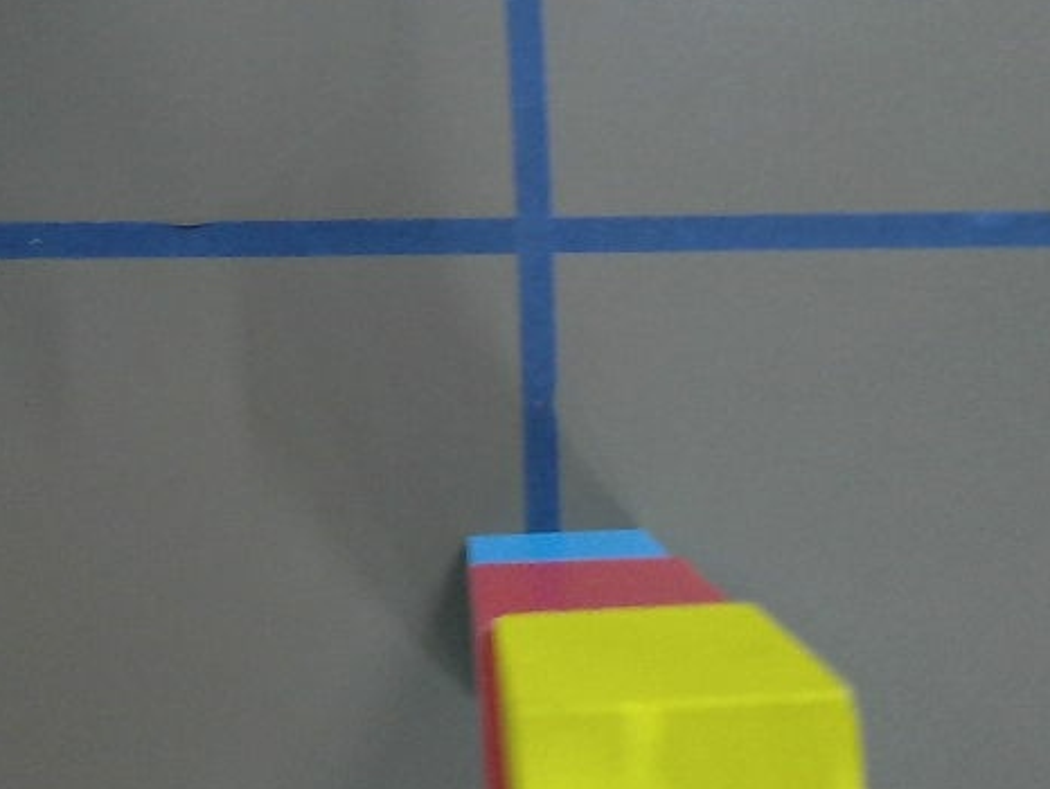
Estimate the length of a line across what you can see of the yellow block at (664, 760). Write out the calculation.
Actual size ≈ 5.0 cm
Endpoints: (509, 767), (860, 752)
Apparent size = √((860 - 509)² + (767 - 752)²) = 351 px
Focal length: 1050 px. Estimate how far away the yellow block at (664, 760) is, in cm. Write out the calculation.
Distance from the camera = focal length × actual size / apparent size = 1050 × 5.0 / 351 = 15.0 cm
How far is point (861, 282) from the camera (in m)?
0.291
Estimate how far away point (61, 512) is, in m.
0.293
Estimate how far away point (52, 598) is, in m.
0.294
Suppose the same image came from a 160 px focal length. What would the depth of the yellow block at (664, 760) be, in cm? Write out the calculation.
Distance from the camera = focal length × actual size / apparent size = 160 × 5.0 / 351 = 2.3 cm
